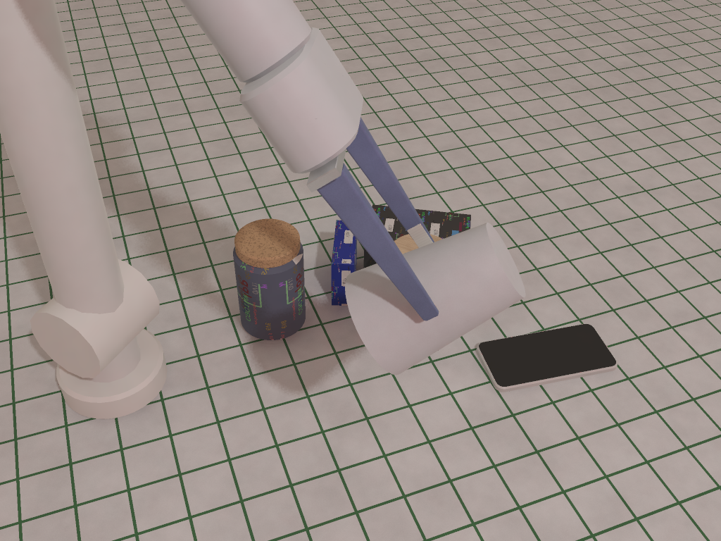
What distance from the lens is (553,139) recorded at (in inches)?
49.07

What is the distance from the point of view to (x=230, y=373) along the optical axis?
0.85 m

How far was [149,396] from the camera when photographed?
2.660 feet

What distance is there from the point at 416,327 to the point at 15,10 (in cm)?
36.1

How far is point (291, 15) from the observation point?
431 millimetres

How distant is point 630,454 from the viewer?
2.572ft

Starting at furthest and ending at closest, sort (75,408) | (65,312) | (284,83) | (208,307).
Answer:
(208,307), (75,408), (65,312), (284,83)

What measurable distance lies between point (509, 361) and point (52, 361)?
52.4 centimetres

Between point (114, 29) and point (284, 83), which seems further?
point (114, 29)

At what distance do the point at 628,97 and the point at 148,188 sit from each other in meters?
0.86

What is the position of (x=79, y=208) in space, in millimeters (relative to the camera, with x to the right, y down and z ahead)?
(-244, -54, 655)

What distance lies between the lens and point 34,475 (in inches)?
29.49

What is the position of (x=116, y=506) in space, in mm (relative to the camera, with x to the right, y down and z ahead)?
(-235, 228, 726)

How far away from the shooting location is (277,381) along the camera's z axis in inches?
33.34

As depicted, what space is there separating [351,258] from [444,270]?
1.323ft

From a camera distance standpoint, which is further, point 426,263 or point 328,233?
point 328,233

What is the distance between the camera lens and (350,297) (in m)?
0.52
